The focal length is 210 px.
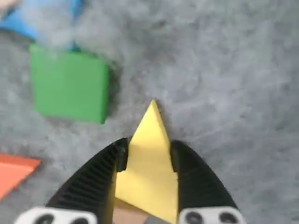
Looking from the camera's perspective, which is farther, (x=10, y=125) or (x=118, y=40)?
(x=10, y=125)

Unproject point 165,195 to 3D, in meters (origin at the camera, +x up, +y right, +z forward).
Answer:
(-0.052, 0.011, 0.128)

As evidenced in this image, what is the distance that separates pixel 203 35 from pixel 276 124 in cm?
5.9

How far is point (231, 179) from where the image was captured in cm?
12.7

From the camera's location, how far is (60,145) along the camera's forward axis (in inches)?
4.85

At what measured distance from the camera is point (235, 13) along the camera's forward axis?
0.085 meters

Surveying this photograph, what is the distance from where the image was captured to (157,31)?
9.0 centimetres

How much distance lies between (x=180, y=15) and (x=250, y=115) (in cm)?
5.9

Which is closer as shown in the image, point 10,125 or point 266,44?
point 266,44

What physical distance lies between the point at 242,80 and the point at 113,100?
0.204 feet

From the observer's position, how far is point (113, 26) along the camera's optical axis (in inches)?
3.55

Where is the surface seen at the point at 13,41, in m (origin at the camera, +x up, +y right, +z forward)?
(0.031, -0.061, 0.097)

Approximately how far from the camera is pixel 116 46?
9.4 centimetres

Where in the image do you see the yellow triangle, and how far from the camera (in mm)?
[148,168], 120 mm

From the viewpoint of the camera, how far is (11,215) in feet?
0.521

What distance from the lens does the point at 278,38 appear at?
89 millimetres

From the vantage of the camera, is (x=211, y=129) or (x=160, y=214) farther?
(x=160, y=214)

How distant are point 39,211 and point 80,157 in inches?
2.08
